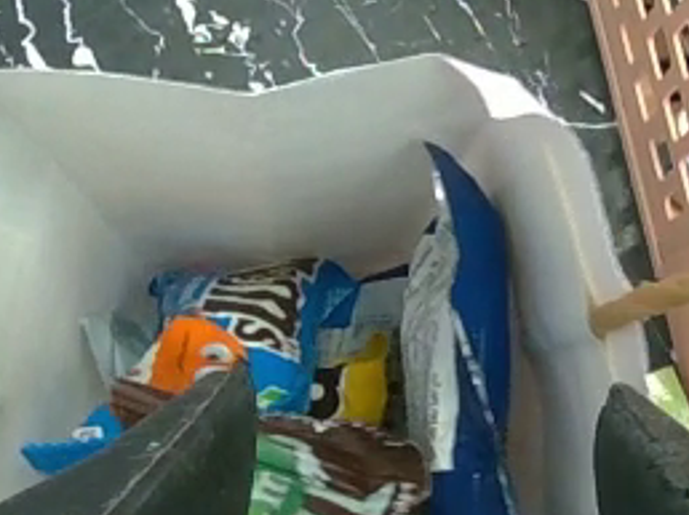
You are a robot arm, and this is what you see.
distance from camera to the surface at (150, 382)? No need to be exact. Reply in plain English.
9 inches from the camera.
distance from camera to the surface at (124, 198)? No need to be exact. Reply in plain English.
8 inches from the camera.
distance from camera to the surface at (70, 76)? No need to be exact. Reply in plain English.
6 inches from the camera.
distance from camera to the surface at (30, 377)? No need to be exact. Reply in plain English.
8 inches from the camera.
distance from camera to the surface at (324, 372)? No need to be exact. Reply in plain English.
10 inches from the camera.
